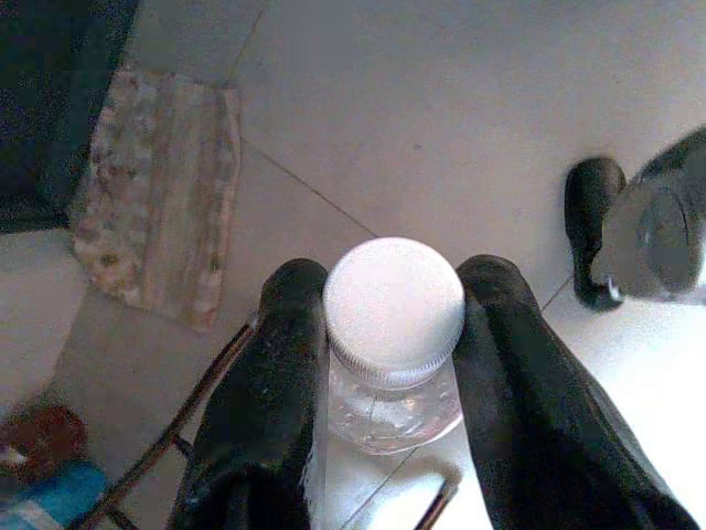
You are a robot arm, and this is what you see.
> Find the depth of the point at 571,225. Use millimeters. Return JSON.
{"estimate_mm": 581}
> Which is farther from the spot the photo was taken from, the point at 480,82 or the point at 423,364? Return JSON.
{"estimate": "point at 480,82"}
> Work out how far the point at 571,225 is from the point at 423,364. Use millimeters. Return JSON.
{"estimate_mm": 568}
